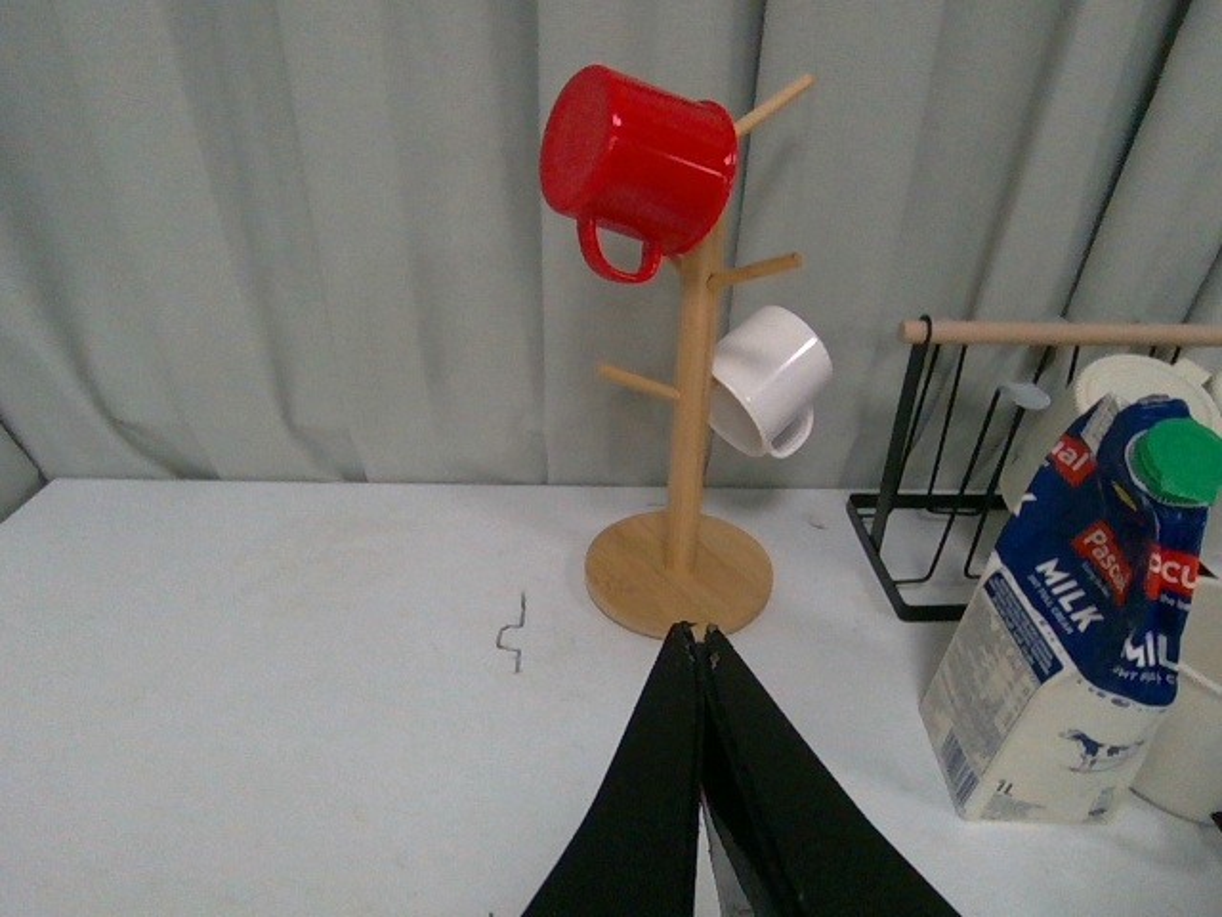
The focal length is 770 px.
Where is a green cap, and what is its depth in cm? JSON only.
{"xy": [1177, 457], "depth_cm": 27.5}
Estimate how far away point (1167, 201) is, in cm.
46.1
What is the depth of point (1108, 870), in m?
0.35
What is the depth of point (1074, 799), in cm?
35.2
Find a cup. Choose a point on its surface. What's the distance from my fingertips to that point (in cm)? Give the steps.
Where the fingertips would meet: at (677, 631), depth ≈ 10.2 cm
Cup: at (638, 161), depth ≈ 33.3 cm
Ahead = object depth − fingertip depth = 33.3 − 10.2 = 23.1 cm
Right of the fingertips ≈ 0.3 cm
Down from the fingertips ≈ -15.7 cm
Total distance = √(ahead² + right² + down²) = √(23.1² + 0.3² + (-15.7)²) = 27.9 cm
